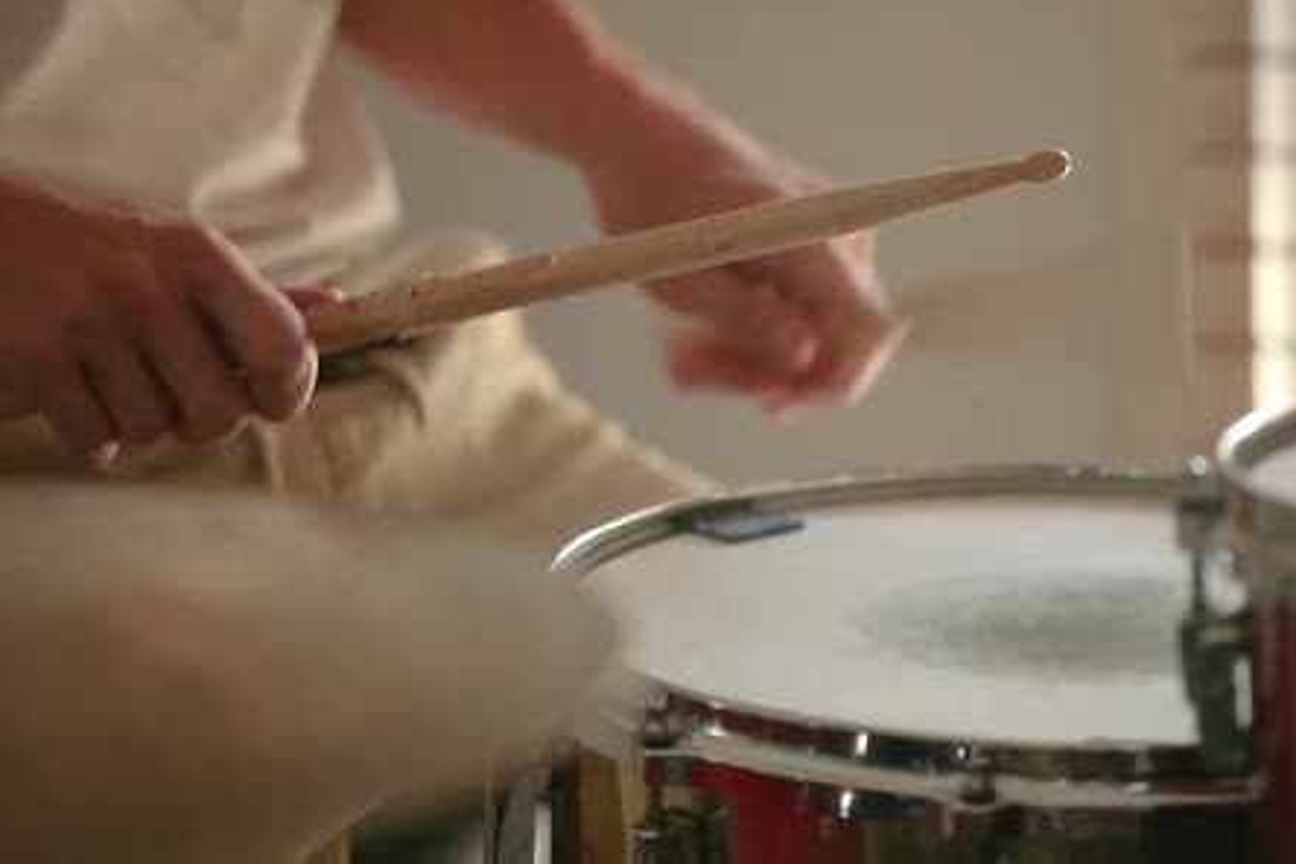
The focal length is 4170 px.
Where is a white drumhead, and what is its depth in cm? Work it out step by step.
Pixel: (926, 620)
Endpoints: (605, 602), (1171, 626)
Span in pixels = √((1171 - 605)² + (626 - 602)²) = 567 px
Actual span ≈ 23.9 cm
Depth = focal length · actual span / span in pixels = 4170 · 23.9 / 567 = 175.8 cm
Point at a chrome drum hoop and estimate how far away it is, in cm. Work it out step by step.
Pixel: (918, 757)
Endpoints: (556, 564), (1250, 786)
Span in pixels = √((1250 - 556)² + (786 - 564)²) = 729 px
Actual span ≈ 27.9 cm
Depth = focal length · actual span / span in pixels = 4170 · 27.9 / 729 = 159.6 cm
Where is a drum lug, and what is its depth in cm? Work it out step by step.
Pixel: (1212, 637)
Endpoints: (1195, 462), (1227, 772)
Span in pixels = √((1227 - 1195)² + (772 - 462)²) = 312 px
Actual span ≈ 11.6 cm
Depth = focal length · actual span / span in pixels = 4170 · 11.6 / 312 = 155.0 cm
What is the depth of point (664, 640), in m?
1.74
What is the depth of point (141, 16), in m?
2.13
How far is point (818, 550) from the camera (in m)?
1.86
